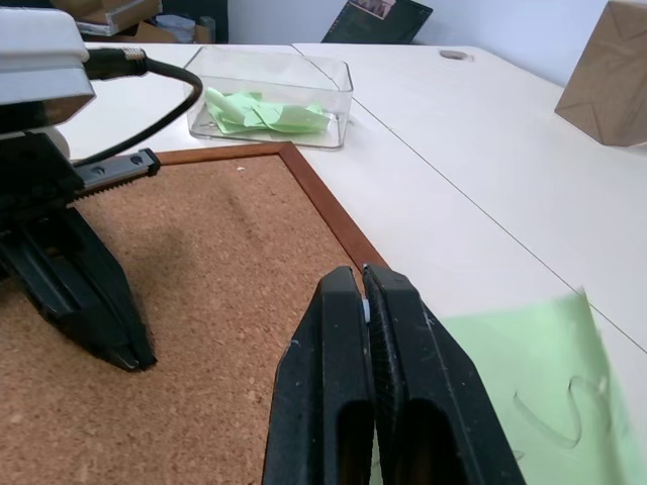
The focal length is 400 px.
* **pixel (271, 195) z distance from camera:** 27.6 centimetres.
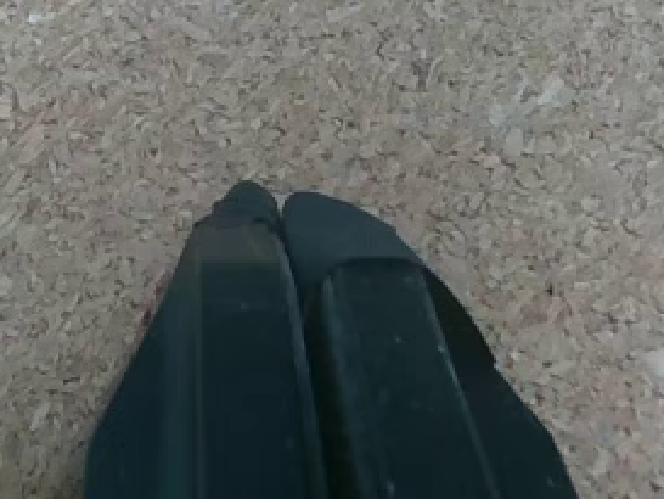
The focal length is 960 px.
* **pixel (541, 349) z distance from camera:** 10.7 centimetres.
